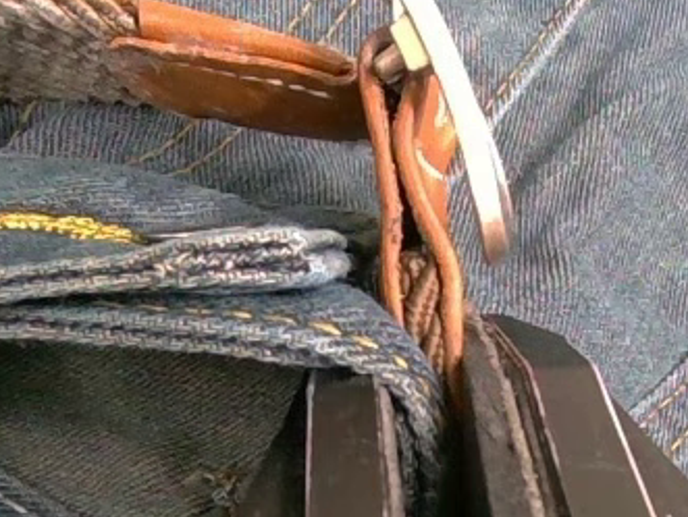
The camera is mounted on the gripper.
Q: The spot at (402, 3) — depth?
A: Maybe 9.1 centimeters.
Q: The spot at (662, 241) — depth?
A: Maybe 14.8 centimeters.
Q: The spot at (576, 57) — depth?
A: Maybe 16.6 centimeters.
Q: The spot at (516, 67) — depth?
A: Maybe 16.1 centimeters.
Q: The spot at (576, 241) — depth?
A: Maybe 14.4 centimeters.
Q: The spot at (46, 449) — depth?
A: Maybe 11.0 centimeters.
Q: distance camera the spot at (265, 5)
A: Roughly 15.6 centimeters from the viewpoint.
